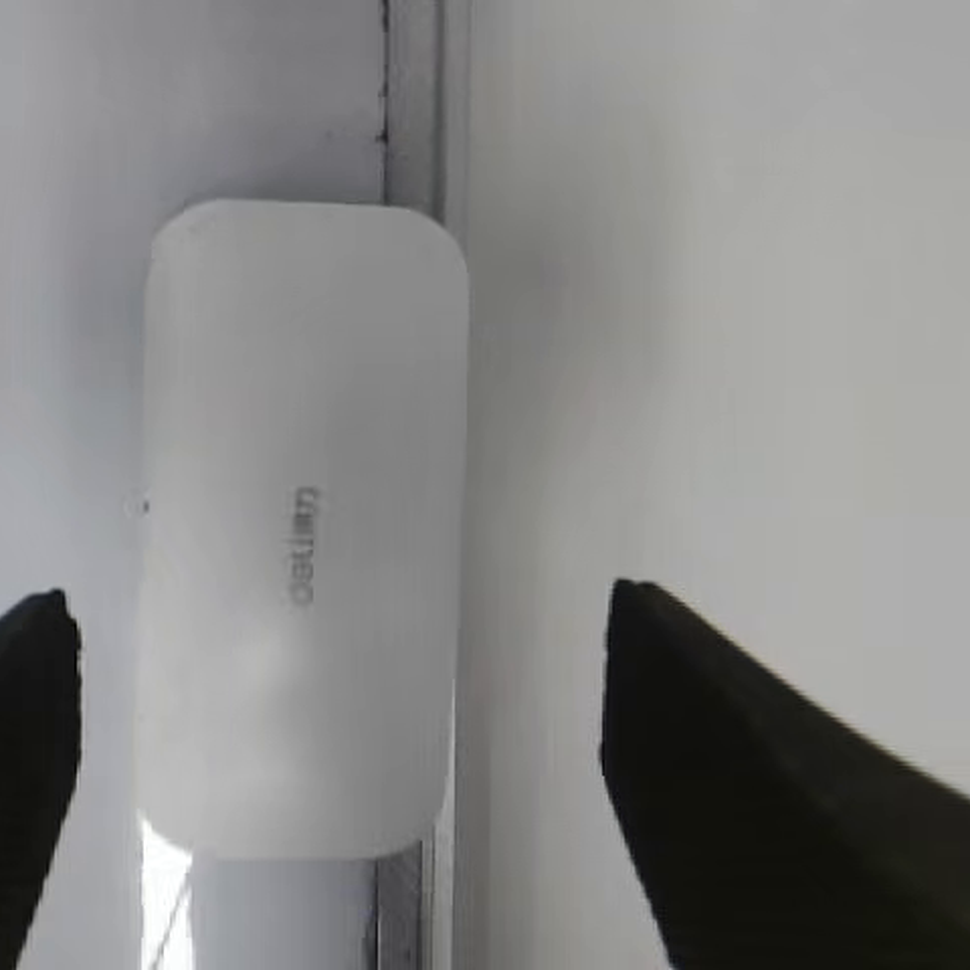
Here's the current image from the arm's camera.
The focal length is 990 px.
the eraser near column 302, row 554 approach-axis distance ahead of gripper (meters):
0.070
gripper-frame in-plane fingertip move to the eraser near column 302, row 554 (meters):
left: 0.006 / down: 0.027
